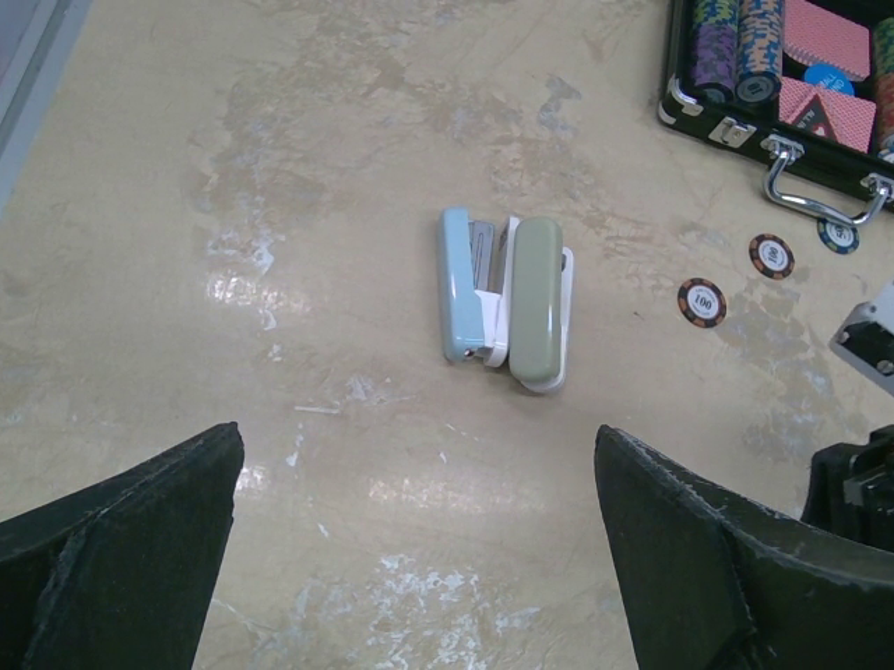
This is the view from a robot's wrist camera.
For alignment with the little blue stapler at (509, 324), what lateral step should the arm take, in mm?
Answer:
About 45 mm right, I think.
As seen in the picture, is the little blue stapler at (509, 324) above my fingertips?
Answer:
Yes.
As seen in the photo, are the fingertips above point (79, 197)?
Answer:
No.
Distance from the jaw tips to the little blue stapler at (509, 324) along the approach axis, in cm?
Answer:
17.7 cm more.
